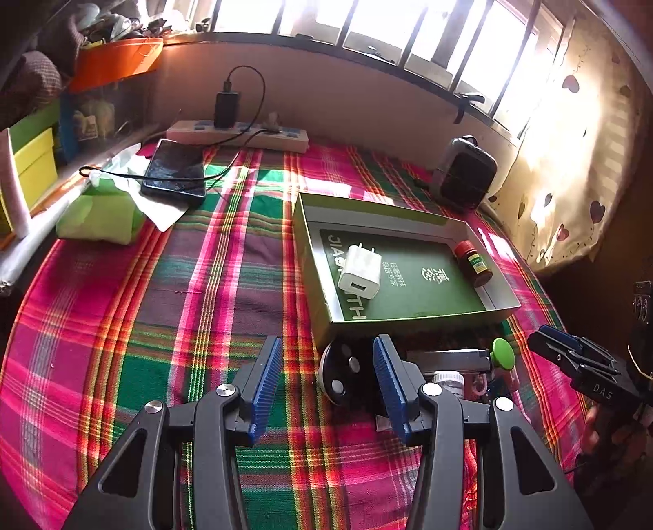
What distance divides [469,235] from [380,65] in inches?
16.05

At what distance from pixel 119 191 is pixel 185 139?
255mm

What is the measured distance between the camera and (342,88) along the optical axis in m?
0.424

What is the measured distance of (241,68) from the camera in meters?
0.364

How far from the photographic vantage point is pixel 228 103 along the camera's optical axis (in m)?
0.329

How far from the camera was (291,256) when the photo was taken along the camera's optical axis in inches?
9.03

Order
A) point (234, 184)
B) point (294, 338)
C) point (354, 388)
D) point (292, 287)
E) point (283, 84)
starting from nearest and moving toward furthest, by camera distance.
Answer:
1. point (354, 388)
2. point (294, 338)
3. point (292, 287)
4. point (234, 184)
5. point (283, 84)

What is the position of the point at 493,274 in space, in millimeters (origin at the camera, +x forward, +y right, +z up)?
(273, 216, 3)

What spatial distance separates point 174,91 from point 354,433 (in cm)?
66.1

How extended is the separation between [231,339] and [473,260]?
10.95 inches

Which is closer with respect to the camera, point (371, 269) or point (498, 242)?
point (371, 269)

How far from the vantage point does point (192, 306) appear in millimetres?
167

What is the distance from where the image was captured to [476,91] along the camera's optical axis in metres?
0.427

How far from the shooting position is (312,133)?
1.622 ft

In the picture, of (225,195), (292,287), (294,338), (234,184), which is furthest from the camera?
(234,184)

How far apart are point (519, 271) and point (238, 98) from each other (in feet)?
1.949

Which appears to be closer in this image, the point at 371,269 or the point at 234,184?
the point at 371,269

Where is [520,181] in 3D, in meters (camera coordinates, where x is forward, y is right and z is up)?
(0.510, 0.546, 0.269)

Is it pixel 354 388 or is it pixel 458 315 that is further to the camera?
pixel 458 315

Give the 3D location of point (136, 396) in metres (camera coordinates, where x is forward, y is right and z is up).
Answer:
(0.112, -0.120, -0.075)

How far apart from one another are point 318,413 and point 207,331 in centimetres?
9.3

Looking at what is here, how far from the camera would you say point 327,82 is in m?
0.412

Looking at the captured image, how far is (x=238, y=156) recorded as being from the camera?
13.48 inches
